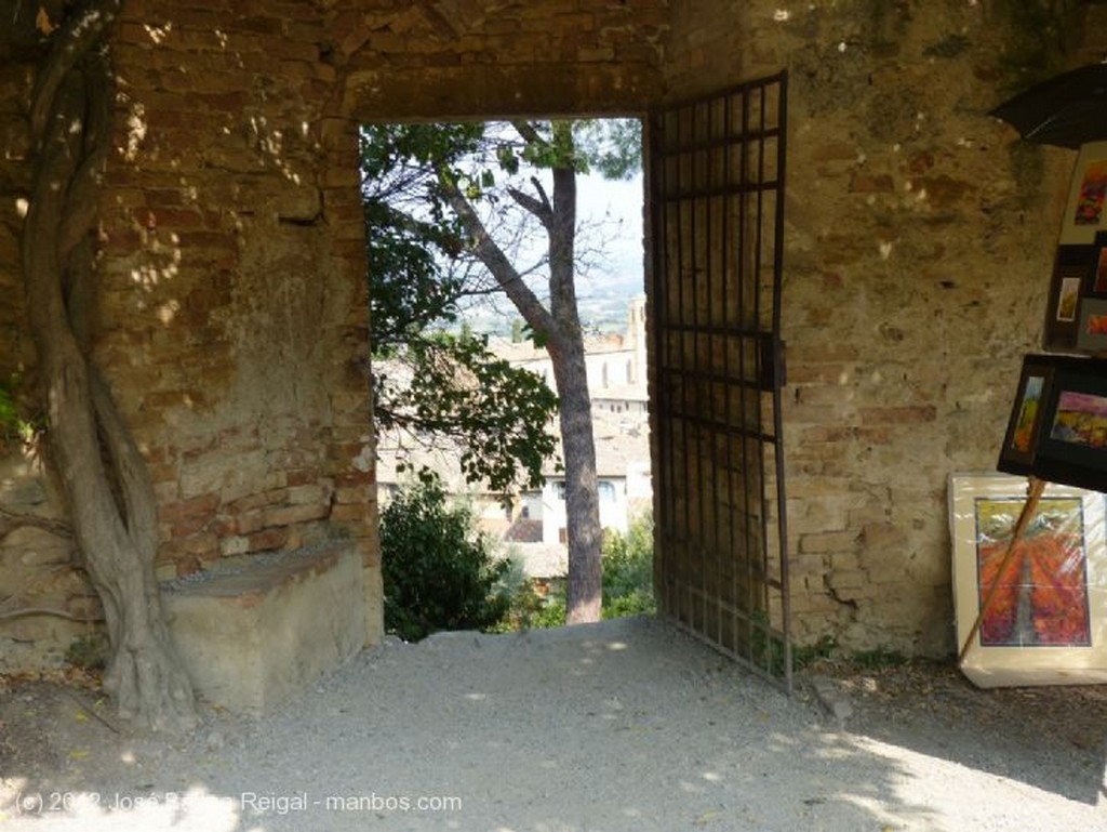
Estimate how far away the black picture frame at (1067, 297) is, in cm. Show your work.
Edges: (1079, 244), (1063, 351)
Actual size ≈ 38.0 cm
Apparent size = √((1079 − 1063)² + (351 − 244)²) = 108 px
Focal length ≈ 1160 px
Depth = focal length × actual size / apparent size = 1160 × 38.0 / 108 = 408.1 cm
